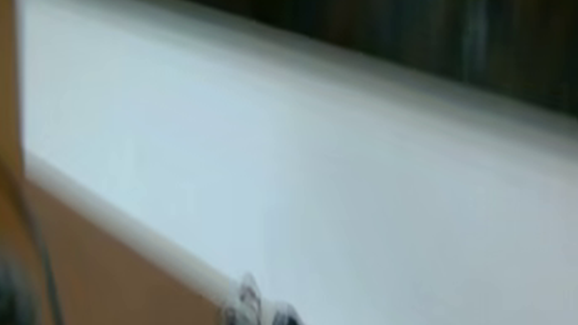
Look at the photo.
The image puts the spot at pixel x=334, y=204 at a depth of 680 millimeters.
The actual distance between the spot at pixel x=236, y=259 and the spot at pixel x=334, y=204 is close to 208 millimeters.
The distance of the spot at pixel x=197, y=5 from the spot at pixel x=329, y=212 is about 347 millimeters.
The spot at pixel x=197, y=5 has a depth from the camera of 765 millimeters.
Of the spot at pixel x=438, y=145 and the spot at pixel x=79, y=290, the lower depth value goes to the spot at pixel x=438, y=145.
